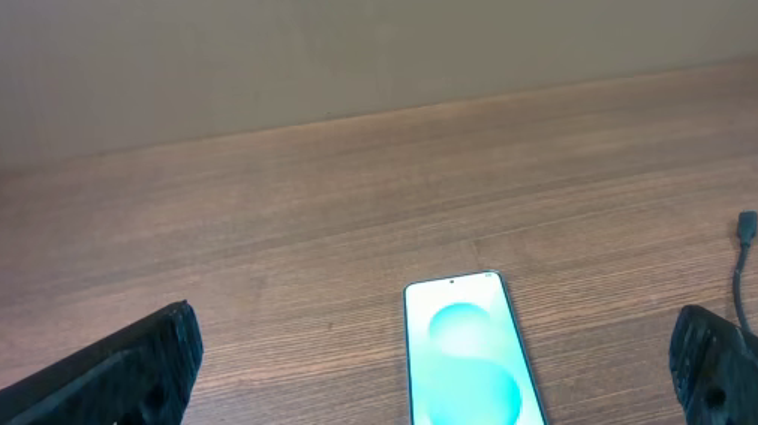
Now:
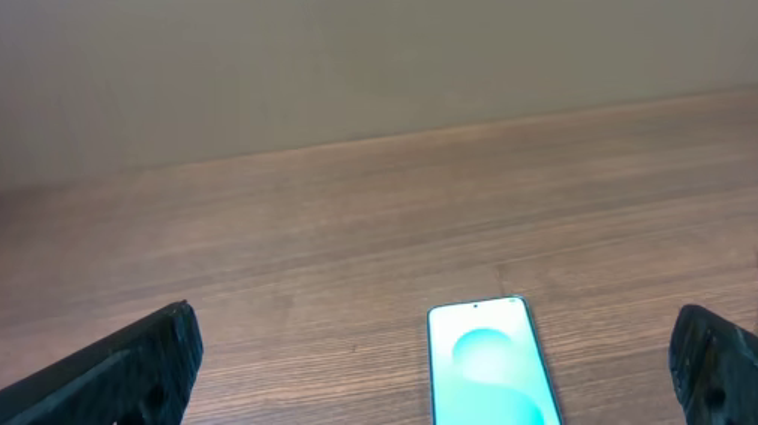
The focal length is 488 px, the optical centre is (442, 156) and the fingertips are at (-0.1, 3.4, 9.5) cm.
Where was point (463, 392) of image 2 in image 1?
[440, 367]
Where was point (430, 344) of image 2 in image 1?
[407, 321]
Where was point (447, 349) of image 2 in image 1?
[423, 325]
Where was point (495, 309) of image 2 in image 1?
[471, 284]
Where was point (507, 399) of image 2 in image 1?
[484, 372]
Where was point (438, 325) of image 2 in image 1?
[414, 302]
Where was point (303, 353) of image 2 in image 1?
[277, 333]
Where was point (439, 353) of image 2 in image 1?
[416, 329]
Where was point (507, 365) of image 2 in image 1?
[483, 339]
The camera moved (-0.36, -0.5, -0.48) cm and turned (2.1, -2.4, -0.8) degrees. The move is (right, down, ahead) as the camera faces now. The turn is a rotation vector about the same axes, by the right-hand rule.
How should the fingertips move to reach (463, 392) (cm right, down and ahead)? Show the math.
Match in image 1: (440, 367)
Lens distortion: small
With the camera's turn undone = (440, 367) rotated by (-2.1, 2.4, 0.8) degrees = (457, 389)
Parallax in x = 457 − 463 = -6 px, too small to triangulate
Depth ≈ 28.2 cm
Right of the camera ≈ 1.2 cm
Down from the camera ≈ 13.8 cm
From the fingertips = (right, down, depth) − fingertips = (1.2, 13.8, 28.2) − (-0.1, 3.4, 9.5) = (1.3, 10.4, 18.7) cm
Is that point where the fingertips would close? no
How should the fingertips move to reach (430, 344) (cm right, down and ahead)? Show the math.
Match in image 1: (407, 321)
Lens distortion: small
With the camera's turn undone = (407, 321) rotated by (-2.1, 2.4, 0.8) degrees = (425, 340)
Parallax in x = 425 − 430 = -5 px, too small to triangulate
Depth ≈ 31.6 cm
Right of the camera = (x − centre x) × depth / focal length = (430 − 442) × 31.6 / 488 = -0.8 cm
Down from the camera = (y − centre y) × depth / focal length = (344 − 156) × 31.6 / 488 = 12.2 cm
From the fingertips = (right, down, depth) − fingertips = (-0.8, 12.2, 31.6) − (-0.1, 3.4, 9.5) = (-0.7, 8.8, 22.1) cm
Is that point where the fingertips would close? no
